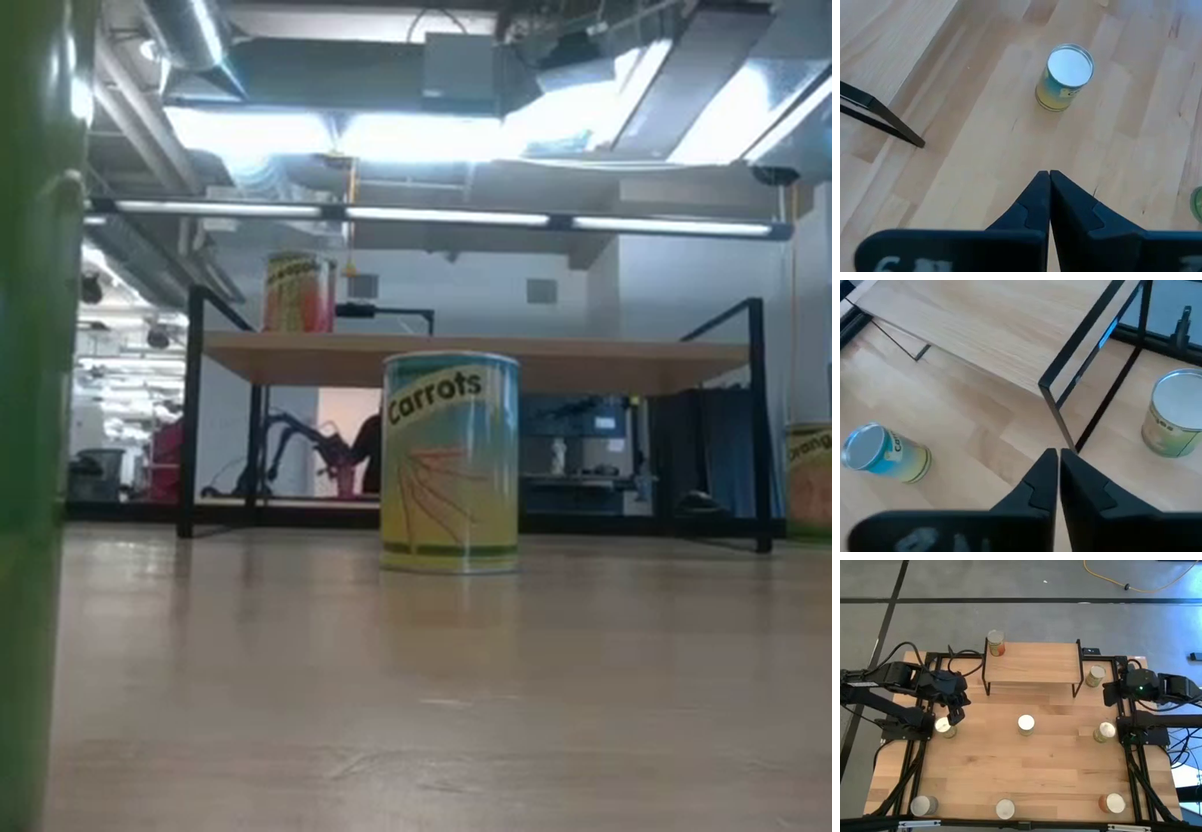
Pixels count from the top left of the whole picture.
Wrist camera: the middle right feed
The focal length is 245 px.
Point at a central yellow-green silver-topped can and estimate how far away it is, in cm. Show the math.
Location: (885, 455)
Edge pixels: (881, 474), (892, 431)
Span in the image = √((892 - 881)² + (474 - 431)²) = 44 px
True span ≈ 6.1 cm
Distance = focal length × true span / span in the image = 245 × 6.1 / 44 = 34.0 cm
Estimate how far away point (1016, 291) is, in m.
0.299
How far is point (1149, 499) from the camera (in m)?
0.296
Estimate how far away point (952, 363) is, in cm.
49.0
